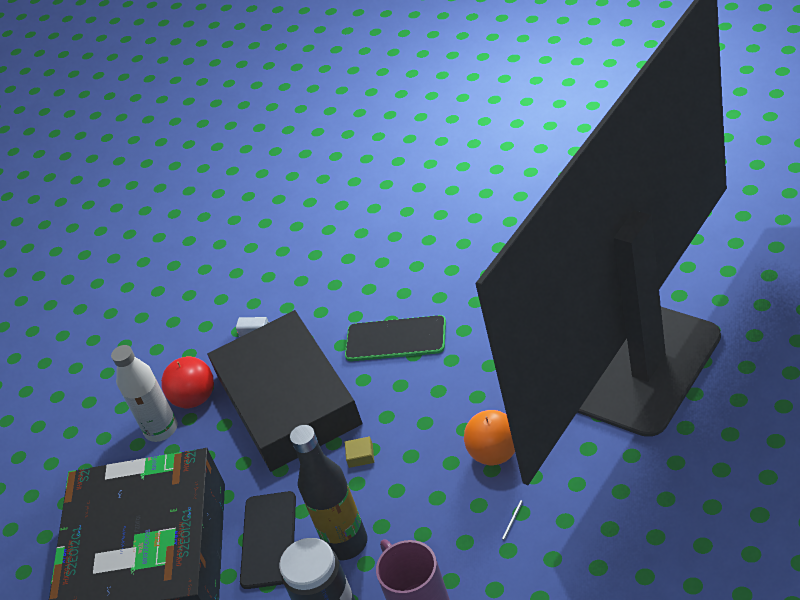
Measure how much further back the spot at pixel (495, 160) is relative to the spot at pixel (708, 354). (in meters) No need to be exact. Around 0.4 meters deeper.
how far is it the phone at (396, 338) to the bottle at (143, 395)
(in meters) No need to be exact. 0.4 meters
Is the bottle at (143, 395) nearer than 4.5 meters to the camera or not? yes
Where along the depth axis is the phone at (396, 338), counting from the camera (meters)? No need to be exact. The phone at (396, 338) sits about 2.1 meters away.
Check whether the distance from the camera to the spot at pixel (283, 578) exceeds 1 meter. yes
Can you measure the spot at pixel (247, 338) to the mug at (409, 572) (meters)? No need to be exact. It comes to 0.5 meters.
